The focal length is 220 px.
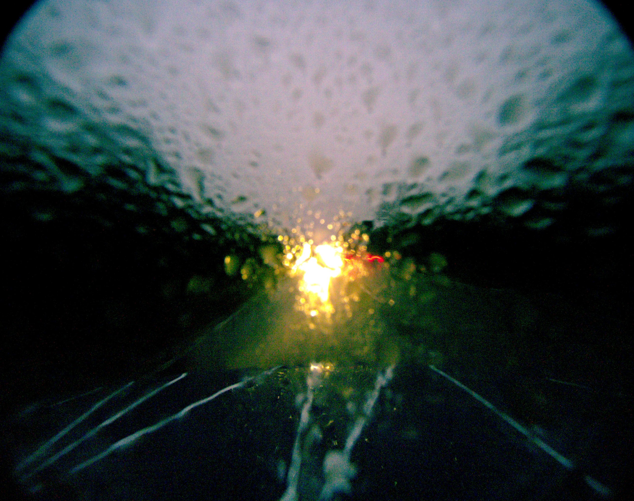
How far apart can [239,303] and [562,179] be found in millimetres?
14246

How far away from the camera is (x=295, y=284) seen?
36.5 feet

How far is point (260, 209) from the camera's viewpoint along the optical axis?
29.5m

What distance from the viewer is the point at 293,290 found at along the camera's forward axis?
955 cm

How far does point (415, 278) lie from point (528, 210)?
732cm

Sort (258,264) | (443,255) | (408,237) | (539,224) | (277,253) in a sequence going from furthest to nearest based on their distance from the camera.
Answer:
(277,253) → (408,237) → (258,264) → (443,255) → (539,224)

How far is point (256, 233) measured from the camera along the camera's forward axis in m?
26.6

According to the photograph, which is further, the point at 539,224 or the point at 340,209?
the point at 340,209

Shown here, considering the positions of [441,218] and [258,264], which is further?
[258,264]

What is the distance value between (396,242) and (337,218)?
44.2ft

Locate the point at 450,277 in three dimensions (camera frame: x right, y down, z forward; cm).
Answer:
(767, 140, 1289)

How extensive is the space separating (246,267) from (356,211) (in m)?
11.3

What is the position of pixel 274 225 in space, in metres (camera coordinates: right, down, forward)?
(-5.87, -3.67, 29.73)

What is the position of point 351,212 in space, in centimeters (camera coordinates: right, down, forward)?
(267, -327, 1784)

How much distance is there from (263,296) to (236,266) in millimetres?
12279

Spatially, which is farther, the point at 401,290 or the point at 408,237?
the point at 408,237

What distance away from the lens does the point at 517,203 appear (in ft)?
37.3

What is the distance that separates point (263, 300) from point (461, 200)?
20.0m

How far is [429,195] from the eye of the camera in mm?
32280

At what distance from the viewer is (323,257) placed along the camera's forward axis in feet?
91.7

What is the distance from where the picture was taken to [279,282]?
40.4 feet

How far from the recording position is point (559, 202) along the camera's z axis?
32.8 ft

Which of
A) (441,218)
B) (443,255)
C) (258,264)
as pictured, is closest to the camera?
(443,255)
